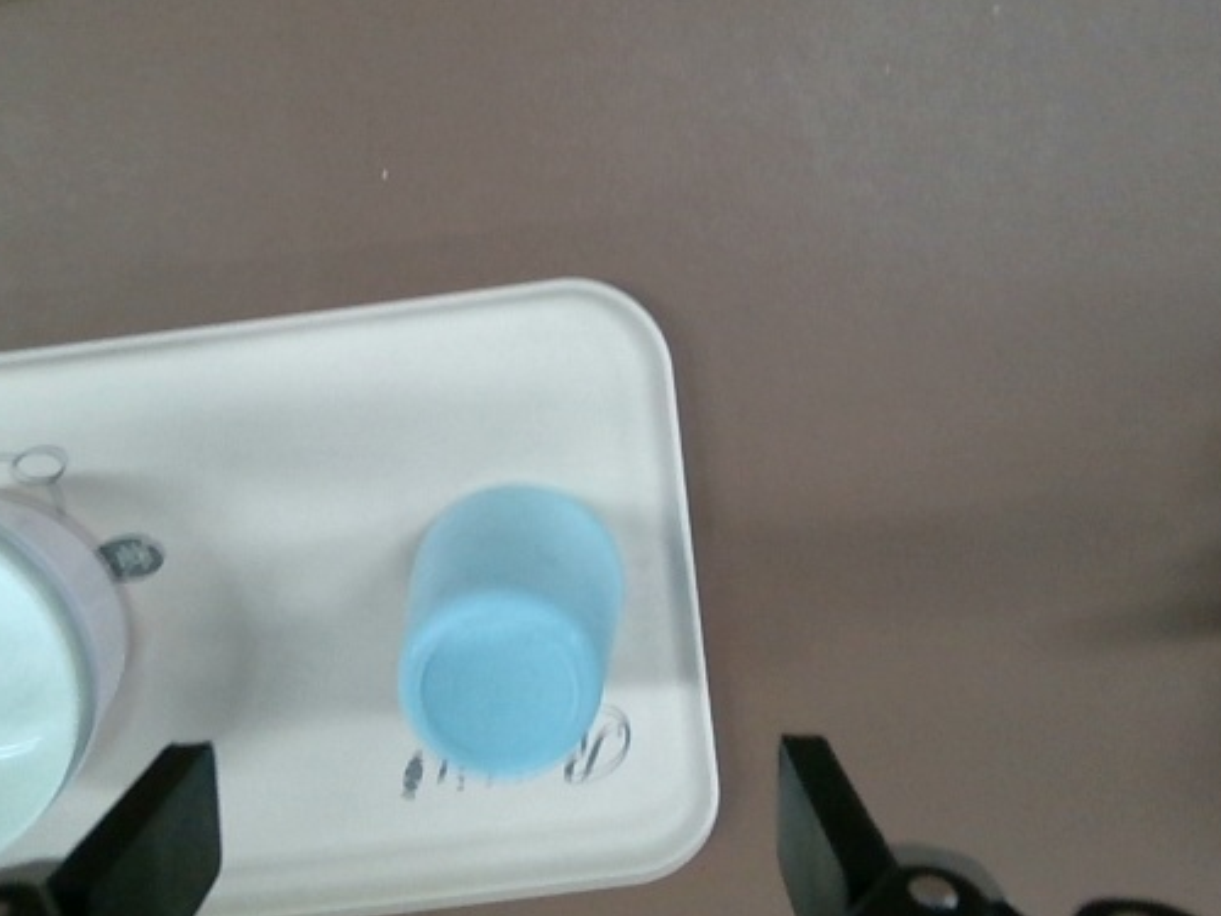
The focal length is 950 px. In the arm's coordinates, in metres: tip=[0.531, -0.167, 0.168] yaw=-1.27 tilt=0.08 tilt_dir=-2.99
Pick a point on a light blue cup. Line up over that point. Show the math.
Light blue cup: at (518, 577)
Spot straight below the gripper: (533, 532)
Gap right in the picture ≈ -0.004 m
Gap up in the picture ≈ -0.005 m
Picture right, in the arm's axes = (cos(yaw), sin(yaw)) = (cos(-1.27), sin(-1.27)) = (0.296, -0.955)
Picture up, in the arm's axes = (-sin(yaw), cos(yaw)) = (0.955, 0.296)
Move = gap right × picture right + gap up × picture up = -0.004 × (0.296, -0.955) + (-0.005) × (0.955, 0.296) = (-0.006, 0.002) m
New position = tip + move = (0.531, -0.167) + (-0.006, 0.002) = (0.525, -0.165) m
Length of the move = √((-0.006)² + 0.002²) = 0.006 m
Lined up before moving (within 0.02 m)? 0.006 < 0.02, so yes
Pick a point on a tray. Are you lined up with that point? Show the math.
Tray: at (286, 455)
Spot straight below the gripper: (533, 532)
Gap right in the picture ≈ -0.089 m
Gap up in the picture ≈ 0.015 m
Picture right, in the arm's axes = (cos(yaw), sin(yaw)) = (cos(-1.27), sin(-1.27)) = (0.296, -0.955)
Picture up, in the arm's axes = (-sin(yaw), cos(yaw)) = (0.955, 0.296)
Move = gap right × picture right + gap up × picture up = -0.089 × (0.296, -0.955) + 0.015 × (0.955, 0.296) = (-0.012, 0.089) m
New position = tip + move = (0.531, -0.167) + (-0.012, 0.089) = (0.519, -0.078) m
Length of the move = √((-0.012)² + 0.089²) = 0.090 m
Lined up (within 0.02 m)? 0.090 ≥ 0.02, so no
